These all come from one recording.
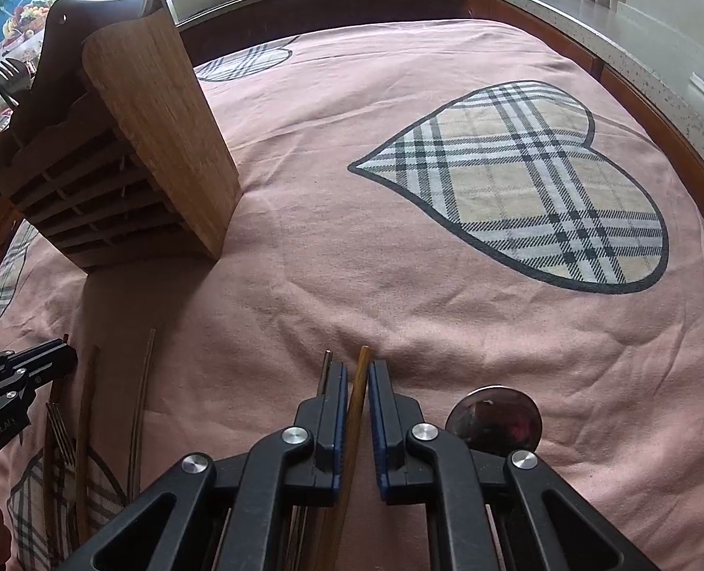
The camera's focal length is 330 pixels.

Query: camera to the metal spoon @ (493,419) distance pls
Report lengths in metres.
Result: The depth is 0.093m.
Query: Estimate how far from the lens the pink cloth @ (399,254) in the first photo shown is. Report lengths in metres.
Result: Close to 0.152m.
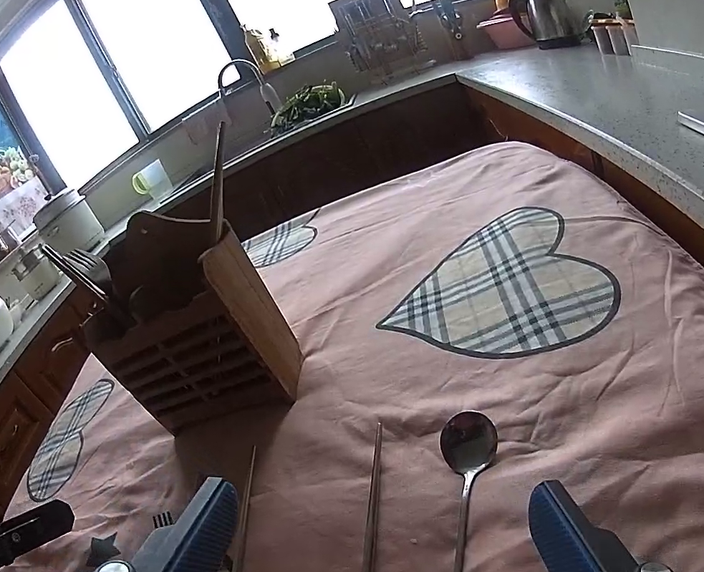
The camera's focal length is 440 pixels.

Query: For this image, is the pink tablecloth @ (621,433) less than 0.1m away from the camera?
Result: No
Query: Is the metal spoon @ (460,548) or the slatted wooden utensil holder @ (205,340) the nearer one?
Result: Looks like the metal spoon.
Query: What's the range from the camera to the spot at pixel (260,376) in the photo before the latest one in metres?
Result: That's 0.130m.
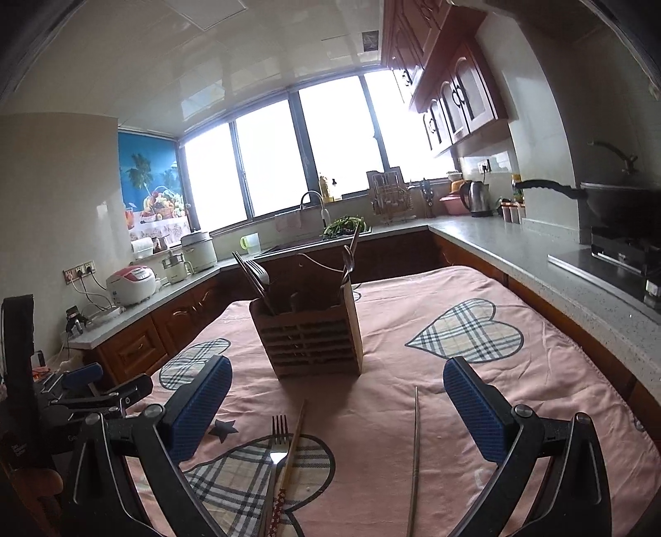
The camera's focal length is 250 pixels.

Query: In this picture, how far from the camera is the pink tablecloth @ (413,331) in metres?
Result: Depth: 0.455m.
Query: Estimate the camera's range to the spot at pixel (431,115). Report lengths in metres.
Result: It's about 1.443m away.
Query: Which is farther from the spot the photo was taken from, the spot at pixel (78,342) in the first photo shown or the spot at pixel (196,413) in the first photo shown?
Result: The more distant is the spot at pixel (78,342) in the first photo shown.
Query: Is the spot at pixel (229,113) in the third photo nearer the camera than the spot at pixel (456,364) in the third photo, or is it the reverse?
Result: The spot at pixel (456,364) in the third photo, by the look of it.
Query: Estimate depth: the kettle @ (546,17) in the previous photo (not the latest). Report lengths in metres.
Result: Estimated at 1.151m.
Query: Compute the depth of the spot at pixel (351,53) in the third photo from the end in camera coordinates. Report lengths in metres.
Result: Looks like 0.311m.
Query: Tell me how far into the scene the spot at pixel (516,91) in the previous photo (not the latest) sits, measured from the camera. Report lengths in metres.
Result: 0.733m.
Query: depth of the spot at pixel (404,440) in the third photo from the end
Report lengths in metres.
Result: That's 0.073m.
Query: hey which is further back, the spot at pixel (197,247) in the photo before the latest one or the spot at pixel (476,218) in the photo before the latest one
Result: The spot at pixel (476,218) in the photo before the latest one is the farther one.
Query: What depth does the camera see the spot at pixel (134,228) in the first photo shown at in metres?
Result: 0.151m.
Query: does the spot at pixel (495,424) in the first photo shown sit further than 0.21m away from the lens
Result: No
